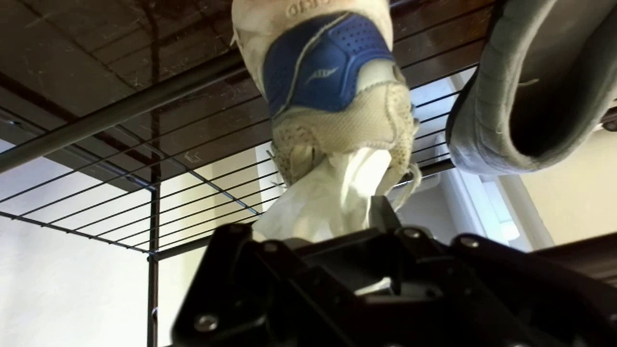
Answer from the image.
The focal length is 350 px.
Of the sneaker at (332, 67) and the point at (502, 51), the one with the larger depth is the point at (502, 51).
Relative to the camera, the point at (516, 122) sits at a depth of 286 mm.
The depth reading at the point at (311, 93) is 160 mm.
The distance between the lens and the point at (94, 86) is 428 mm.
